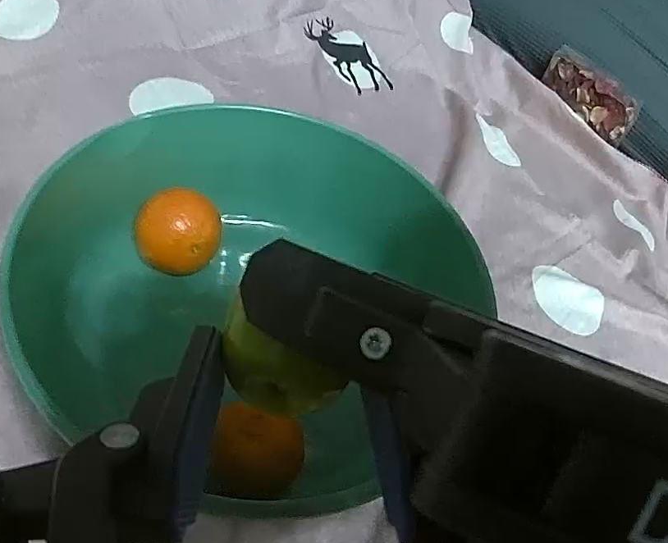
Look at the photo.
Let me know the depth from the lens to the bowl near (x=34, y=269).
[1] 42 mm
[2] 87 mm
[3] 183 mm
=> 3
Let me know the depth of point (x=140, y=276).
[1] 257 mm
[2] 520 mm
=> 1
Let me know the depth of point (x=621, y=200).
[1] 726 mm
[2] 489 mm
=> 2
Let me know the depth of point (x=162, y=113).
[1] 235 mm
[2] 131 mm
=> 1
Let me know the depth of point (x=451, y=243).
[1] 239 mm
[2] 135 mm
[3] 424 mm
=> 1
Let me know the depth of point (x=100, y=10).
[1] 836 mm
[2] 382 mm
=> 2
